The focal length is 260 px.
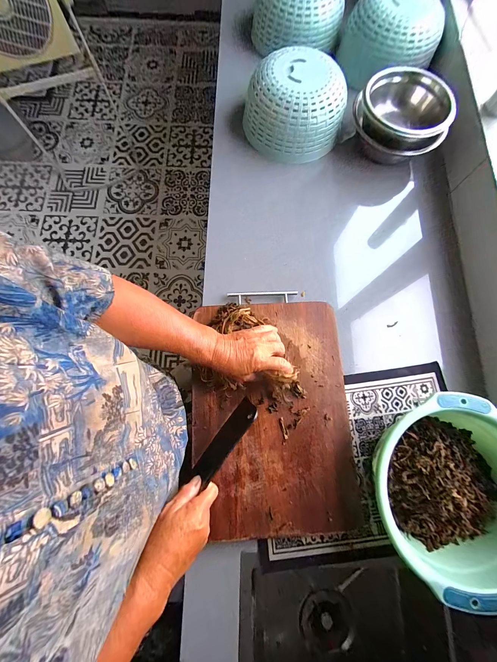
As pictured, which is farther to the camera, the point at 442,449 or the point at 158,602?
the point at 442,449

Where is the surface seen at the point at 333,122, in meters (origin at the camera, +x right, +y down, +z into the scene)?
(0.194, -0.474, 0.584)

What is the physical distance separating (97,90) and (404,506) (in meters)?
2.54

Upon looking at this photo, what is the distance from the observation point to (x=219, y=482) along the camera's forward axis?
42.5cm

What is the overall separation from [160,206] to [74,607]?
5.544 feet

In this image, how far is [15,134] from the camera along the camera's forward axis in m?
1.37

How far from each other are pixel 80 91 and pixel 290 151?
193.9cm

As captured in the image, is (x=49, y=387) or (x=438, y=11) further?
(x=438, y=11)

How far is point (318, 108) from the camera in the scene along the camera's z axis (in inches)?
21.62

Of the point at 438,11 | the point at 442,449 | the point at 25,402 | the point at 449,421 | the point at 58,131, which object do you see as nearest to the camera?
the point at 25,402

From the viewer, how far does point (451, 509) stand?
0.41 metres

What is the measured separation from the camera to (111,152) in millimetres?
1628

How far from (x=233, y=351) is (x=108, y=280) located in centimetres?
19.0

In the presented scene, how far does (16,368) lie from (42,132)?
7.006ft

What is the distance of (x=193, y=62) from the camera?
6.480 ft

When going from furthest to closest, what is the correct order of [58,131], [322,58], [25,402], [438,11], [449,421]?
[58,131] → [438,11] → [322,58] → [449,421] → [25,402]

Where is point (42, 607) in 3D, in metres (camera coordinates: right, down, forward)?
(-0.133, 0.179, 0.167)

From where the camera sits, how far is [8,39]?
971 mm

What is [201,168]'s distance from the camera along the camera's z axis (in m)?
1.62

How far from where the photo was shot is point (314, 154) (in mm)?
620

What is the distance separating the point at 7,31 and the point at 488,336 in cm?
196.6

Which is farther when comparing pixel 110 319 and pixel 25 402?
pixel 110 319

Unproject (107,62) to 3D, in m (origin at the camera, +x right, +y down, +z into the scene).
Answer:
(-0.965, -1.836, 1.762)
